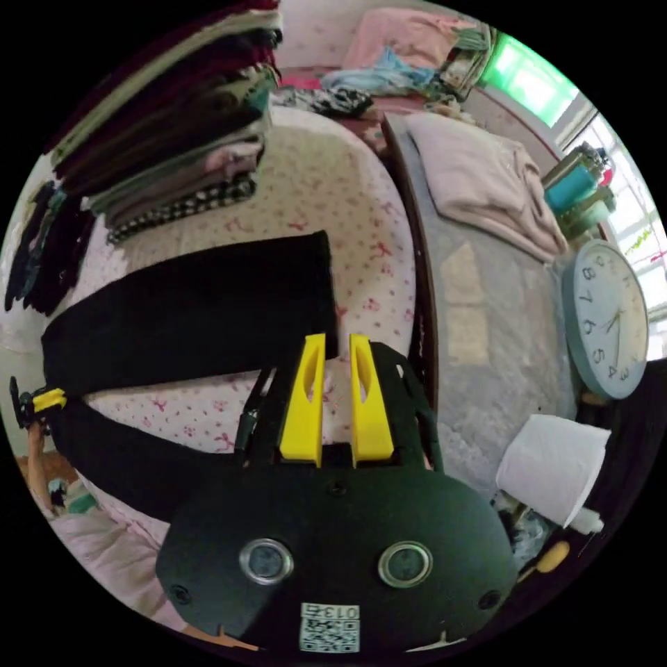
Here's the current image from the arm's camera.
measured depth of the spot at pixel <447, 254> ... 21.3 centimeters
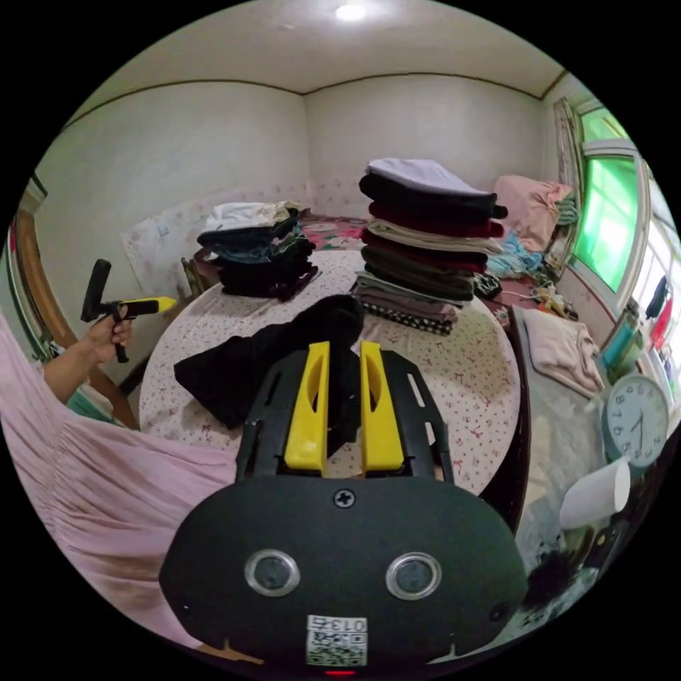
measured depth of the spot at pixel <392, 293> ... 58.0 centimeters
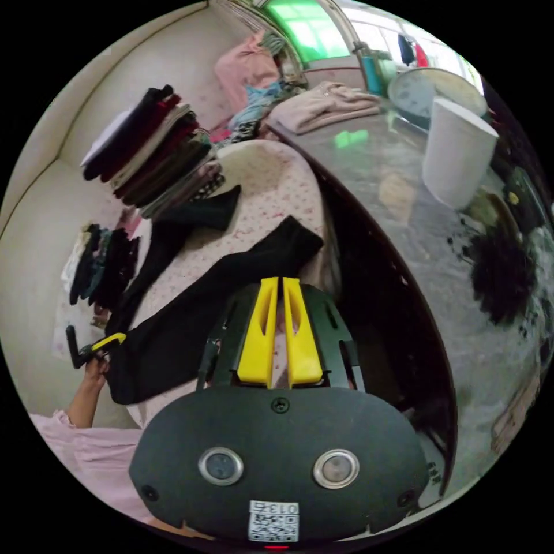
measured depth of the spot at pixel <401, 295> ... 20.0 centimeters
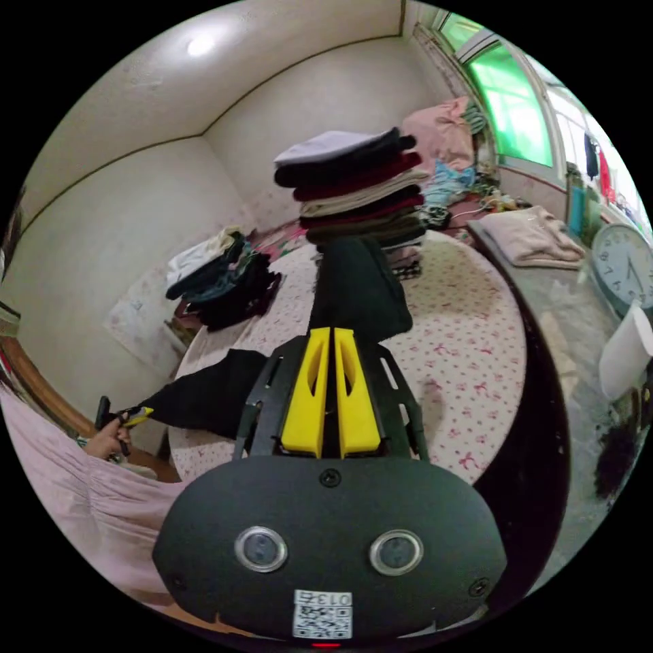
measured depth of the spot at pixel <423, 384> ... 33.1 centimeters
